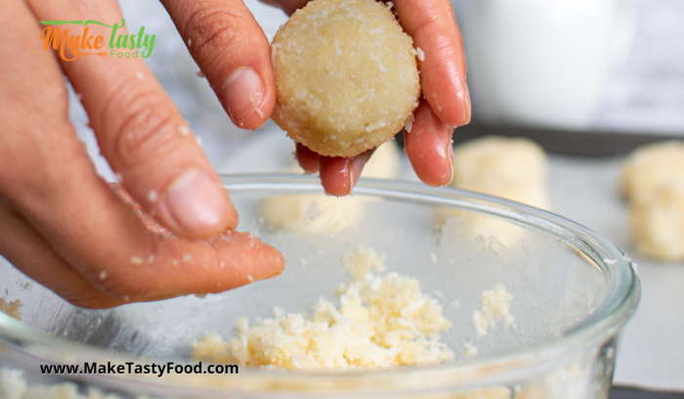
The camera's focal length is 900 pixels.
[INFO] the coconut macaroon ball at [503, 169] distance from pixel [339, 87]: 181 mm
[INFO] pixel [339, 87] z-depth: 174 mm
[INFO] camera-to-coconut macaroon ball at [503, 169] distance: 344 mm
[INFO] estimated depth of pixel [383, 34]: 178 mm
[INFO] pixel [420, 46] distance from lens: 182 mm
[INFO] pixel [383, 34] to pixel [420, 46] dist: 9 mm
[INFO] lens-to-pixel [87, 317] distance: 175 mm
